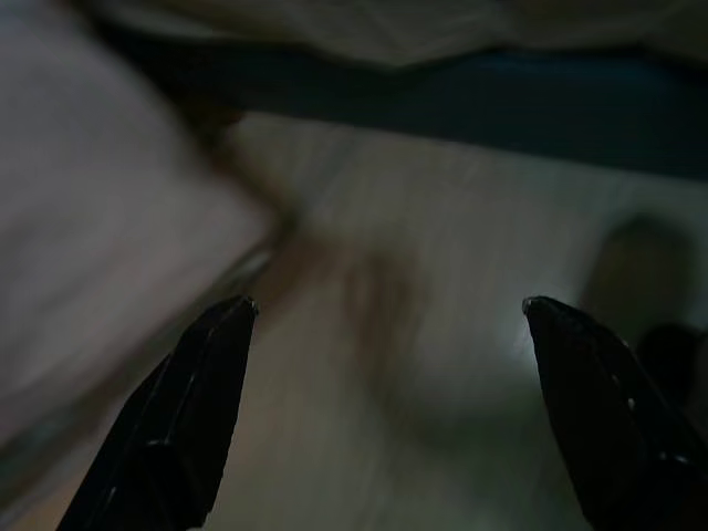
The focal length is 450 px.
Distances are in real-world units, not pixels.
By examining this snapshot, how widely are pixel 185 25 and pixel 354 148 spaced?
27.8cm

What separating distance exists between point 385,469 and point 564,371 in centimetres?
51.4

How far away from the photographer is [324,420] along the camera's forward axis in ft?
1.915

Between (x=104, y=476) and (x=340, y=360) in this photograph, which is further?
(x=340, y=360)

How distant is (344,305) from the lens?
0.608 meters

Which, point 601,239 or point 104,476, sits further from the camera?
point 601,239

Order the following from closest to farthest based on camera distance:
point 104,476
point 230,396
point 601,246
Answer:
point 104,476
point 230,396
point 601,246

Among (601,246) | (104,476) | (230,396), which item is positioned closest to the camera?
(104,476)

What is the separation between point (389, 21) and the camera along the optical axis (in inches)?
14.25

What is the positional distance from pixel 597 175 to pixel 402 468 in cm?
42.5

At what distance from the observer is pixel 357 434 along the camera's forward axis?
57.0cm

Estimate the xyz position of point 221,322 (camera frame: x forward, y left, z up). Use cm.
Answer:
(9.3, 2.8, -1.2)

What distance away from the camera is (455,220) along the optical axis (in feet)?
1.913

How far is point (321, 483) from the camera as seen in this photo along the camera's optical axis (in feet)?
1.881

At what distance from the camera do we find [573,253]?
1.744ft

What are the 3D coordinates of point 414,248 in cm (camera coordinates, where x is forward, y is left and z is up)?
(59.2, -7.5, 2.0)

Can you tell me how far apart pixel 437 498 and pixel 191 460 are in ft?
1.749

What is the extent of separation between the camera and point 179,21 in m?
0.455

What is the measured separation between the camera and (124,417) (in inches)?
2.88

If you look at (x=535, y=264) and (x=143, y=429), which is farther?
(x=535, y=264)

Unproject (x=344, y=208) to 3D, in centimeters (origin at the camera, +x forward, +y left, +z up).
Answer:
(64.3, 1.8, 7.8)

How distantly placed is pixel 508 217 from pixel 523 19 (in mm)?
269

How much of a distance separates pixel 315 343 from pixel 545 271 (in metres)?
0.307
